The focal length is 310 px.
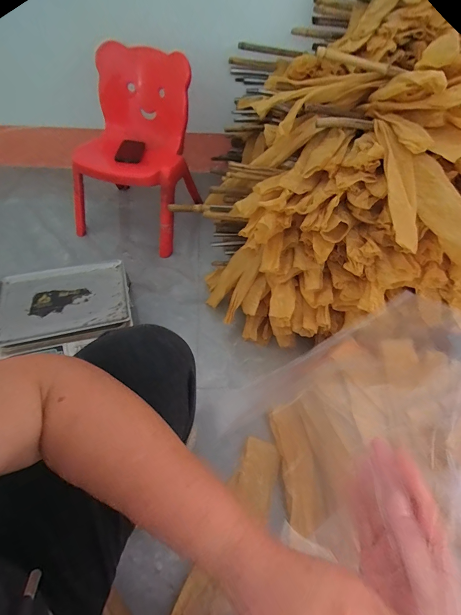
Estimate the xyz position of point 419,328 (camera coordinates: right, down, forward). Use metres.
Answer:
(0.431, 0.047, 0.711)

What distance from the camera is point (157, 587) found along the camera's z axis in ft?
1.883

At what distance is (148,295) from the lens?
102.5 cm

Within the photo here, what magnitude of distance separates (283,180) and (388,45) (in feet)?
1.632

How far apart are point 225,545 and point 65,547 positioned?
22.8cm

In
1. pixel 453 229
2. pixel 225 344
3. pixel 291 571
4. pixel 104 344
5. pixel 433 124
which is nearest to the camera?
pixel 291 571

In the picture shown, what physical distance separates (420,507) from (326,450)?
1.562 ft

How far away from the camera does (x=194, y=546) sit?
210mm

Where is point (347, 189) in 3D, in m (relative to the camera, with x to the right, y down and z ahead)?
(0.250, -0.250, 0.664)

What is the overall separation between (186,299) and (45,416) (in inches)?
30.98

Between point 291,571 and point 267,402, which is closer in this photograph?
point 291,571

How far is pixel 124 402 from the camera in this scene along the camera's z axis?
0.268 meters

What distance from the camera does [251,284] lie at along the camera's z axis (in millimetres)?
880

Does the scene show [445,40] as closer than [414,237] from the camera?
No

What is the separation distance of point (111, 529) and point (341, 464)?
0.490 m

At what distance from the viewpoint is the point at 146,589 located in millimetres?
572

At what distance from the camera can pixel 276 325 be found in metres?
0.791

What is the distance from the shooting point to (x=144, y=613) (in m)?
0.547

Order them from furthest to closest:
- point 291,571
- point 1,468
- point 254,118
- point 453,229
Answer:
point 254,118 → point 453,229 → point 1,468 → point 291,571

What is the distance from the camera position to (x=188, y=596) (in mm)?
561

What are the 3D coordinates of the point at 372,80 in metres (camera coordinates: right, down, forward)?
(0.371, -0.591, 0.814)

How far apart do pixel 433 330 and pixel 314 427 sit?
348mm

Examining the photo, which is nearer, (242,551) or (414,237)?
(242,551)
